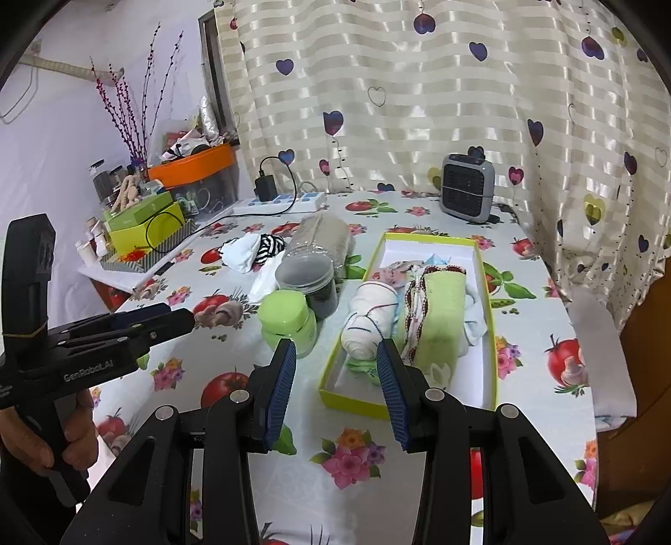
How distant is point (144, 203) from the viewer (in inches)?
22.71

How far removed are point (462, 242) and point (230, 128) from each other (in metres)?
0.742

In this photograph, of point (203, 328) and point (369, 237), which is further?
point (369, 237)

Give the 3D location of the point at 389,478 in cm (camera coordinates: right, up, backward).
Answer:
(4.4, -15.6, -15.8)

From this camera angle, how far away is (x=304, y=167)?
2.244 feet

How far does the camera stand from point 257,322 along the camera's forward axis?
12.85 inches

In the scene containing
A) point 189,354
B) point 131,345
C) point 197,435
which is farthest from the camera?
point 189,354

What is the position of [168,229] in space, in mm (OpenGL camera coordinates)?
(-463, 147, -607)

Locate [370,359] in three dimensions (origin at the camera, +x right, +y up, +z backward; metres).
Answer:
(0.034, -0.073, -0.231)

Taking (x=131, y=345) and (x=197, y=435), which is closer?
(x=197, y=435)

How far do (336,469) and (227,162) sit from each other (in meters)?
0.828

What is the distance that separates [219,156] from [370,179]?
1.496 ft

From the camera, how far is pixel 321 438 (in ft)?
0.642

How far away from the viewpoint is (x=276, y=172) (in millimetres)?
700

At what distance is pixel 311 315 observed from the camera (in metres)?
0.271

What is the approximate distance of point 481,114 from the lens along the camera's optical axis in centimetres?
43.5

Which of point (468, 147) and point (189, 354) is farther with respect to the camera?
point (468, 147)

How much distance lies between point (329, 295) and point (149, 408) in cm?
27.0

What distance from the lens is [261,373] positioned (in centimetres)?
9.1

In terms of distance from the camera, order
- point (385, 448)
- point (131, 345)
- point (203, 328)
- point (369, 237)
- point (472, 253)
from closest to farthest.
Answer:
point (131, 345)
point (385, 448)
point (203, 328)
point (472, 253)
point (369, 237)

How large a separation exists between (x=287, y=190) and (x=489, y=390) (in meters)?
0.725

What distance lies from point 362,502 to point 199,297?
378mm

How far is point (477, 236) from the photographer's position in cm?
43.0
